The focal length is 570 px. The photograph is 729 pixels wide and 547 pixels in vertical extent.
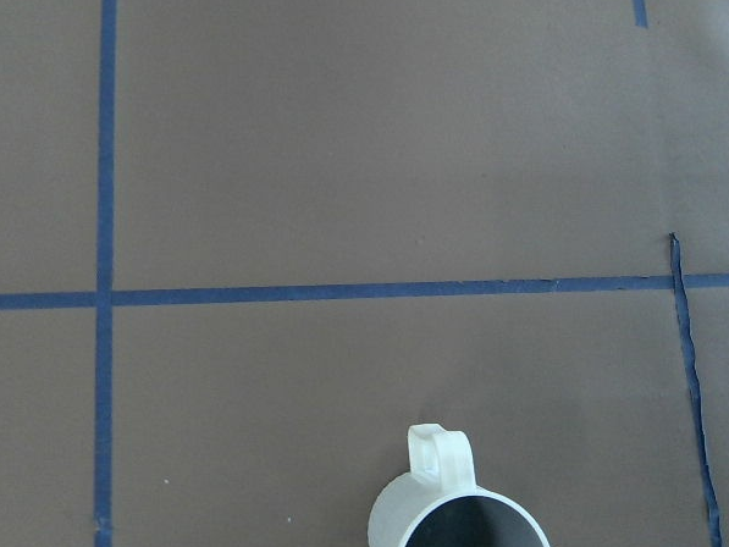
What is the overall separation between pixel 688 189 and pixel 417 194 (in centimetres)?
21.3

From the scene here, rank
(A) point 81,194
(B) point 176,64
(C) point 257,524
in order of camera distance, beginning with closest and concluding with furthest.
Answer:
(C) point 257,524
(A) point 81,194
(B) point 176,64

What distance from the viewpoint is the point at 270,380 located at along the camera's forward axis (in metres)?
0.366

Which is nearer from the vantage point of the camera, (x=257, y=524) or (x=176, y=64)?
(x=257, y=524)

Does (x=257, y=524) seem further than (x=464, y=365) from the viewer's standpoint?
No

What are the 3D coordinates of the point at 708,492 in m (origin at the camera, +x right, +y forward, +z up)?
(0.240, 0.391, -0.153)

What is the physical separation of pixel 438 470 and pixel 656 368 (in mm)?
204

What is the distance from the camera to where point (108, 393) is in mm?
351

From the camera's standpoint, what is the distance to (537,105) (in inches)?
16.88

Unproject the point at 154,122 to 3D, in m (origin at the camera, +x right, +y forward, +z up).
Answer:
(-0.142, 0.386, 0.102)

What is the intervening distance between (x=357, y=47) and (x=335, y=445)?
281 millimetres

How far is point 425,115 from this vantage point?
0.415m

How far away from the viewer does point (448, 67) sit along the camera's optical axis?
1.391 ft

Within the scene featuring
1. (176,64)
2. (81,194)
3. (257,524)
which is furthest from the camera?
(176,64)

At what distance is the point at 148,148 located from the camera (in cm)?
38.2

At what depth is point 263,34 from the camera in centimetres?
40.8

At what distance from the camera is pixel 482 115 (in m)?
0.421

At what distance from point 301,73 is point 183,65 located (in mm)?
81

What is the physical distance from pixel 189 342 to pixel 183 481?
0.280ft

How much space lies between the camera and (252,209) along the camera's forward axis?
1.262 feet

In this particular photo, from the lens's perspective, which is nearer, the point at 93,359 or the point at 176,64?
the point at 93,359

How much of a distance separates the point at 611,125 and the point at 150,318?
361mm

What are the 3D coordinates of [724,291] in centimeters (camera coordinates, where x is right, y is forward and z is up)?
(26.9, 42.2, -1.3)
